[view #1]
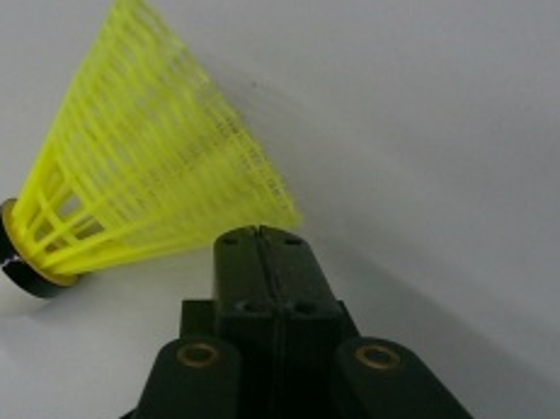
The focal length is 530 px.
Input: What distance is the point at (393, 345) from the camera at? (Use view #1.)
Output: Depth: 75 mm.
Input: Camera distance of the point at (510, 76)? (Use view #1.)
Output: Maybe 150 mm.
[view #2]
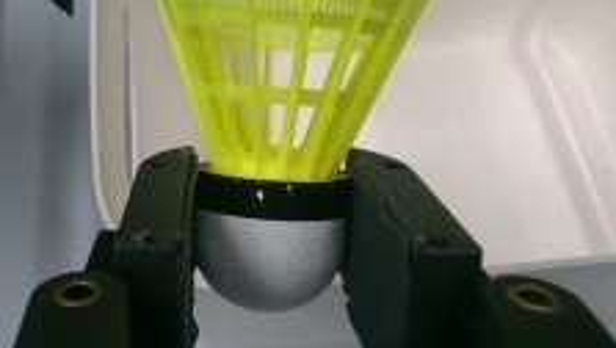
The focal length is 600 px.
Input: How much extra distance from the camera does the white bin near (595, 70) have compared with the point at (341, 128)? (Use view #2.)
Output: Looks like 259 mm.
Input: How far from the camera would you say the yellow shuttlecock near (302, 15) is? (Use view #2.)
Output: Looks like 83 mm.
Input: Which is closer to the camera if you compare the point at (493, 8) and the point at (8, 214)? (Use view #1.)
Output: Pretty sure it's the point at (8, 214).
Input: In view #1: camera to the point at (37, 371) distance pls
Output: It's about 126 mm away.
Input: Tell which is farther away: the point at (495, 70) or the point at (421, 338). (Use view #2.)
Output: The point at (495, 70) sits farther back.
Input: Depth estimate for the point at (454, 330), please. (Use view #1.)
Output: I'd estimate 125 mm.
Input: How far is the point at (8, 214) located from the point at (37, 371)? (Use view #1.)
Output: I get 42 mm.
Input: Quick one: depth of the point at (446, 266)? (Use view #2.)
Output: The depth is 76 mm.
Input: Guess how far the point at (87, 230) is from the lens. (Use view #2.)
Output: Around 304 mm.
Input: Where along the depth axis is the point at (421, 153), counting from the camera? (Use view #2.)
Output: The camera is 338 mm from the point at (421, 153).
